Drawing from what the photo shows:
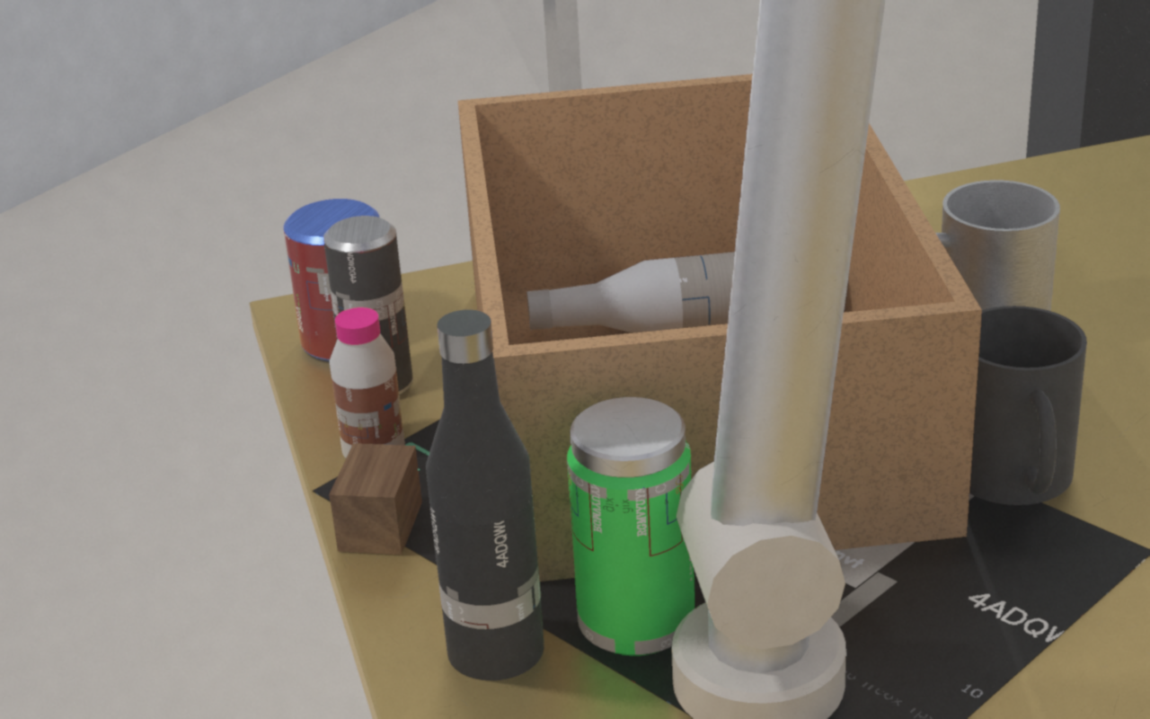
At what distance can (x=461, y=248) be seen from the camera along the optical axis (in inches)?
139.24

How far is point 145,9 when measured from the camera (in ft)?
12.959

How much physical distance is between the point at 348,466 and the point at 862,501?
0.340 meters

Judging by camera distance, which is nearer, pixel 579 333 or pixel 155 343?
pixel 579 333

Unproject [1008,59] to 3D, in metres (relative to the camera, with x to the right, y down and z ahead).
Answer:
(0.983, -0.680, 4.195)

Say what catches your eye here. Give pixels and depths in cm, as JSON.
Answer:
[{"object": "mug", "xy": [1026, 404], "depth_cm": 119.5}]

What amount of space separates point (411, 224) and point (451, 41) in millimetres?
981

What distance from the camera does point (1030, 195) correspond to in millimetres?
1398

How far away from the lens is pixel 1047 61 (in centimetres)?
342.8

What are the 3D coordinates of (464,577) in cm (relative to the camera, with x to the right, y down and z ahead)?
(-6.5, 12.7, 107.6)

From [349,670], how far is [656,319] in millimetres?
1222

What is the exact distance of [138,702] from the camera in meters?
2.455

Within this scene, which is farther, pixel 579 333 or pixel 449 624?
pixel 579 333

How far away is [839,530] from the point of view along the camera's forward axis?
119.6 cm

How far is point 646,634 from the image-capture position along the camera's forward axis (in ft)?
3.637

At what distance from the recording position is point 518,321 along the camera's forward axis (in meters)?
1.480

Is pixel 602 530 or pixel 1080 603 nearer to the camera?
pixel 602 530

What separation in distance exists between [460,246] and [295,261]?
2137 millimetres
